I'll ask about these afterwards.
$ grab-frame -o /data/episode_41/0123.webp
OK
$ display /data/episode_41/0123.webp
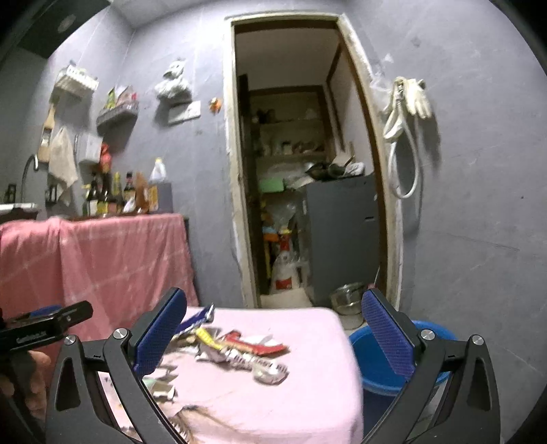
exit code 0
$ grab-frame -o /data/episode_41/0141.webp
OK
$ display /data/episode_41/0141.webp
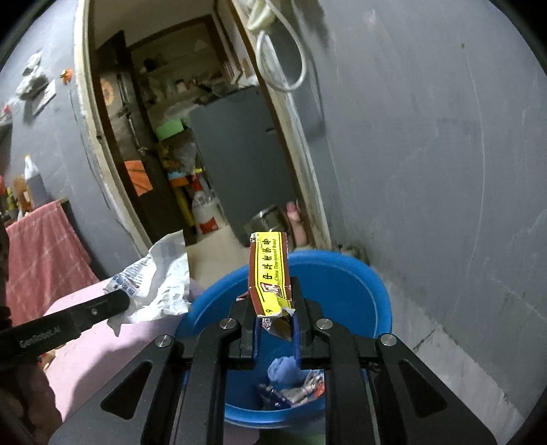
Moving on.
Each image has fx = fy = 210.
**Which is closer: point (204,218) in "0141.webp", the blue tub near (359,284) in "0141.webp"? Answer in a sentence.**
In the depth comparison of point (204,218) in "0141.webp" and the blue tub near (359,284) in "0141.webp", the closer one is the blue tub near (359,284) in "0141.webp".

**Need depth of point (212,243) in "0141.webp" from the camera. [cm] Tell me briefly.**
Point (212,243) in "0141.webp" lies at roughly 147.4 centimeters from the camera.

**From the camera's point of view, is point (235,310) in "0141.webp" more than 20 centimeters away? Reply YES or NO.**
NO

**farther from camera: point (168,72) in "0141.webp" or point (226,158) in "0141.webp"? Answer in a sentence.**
Of point (168,72) in "0141.webp" and point (226,158) in "0141.webp", the more remote from the camera is point (168,72) in "0141.webp".

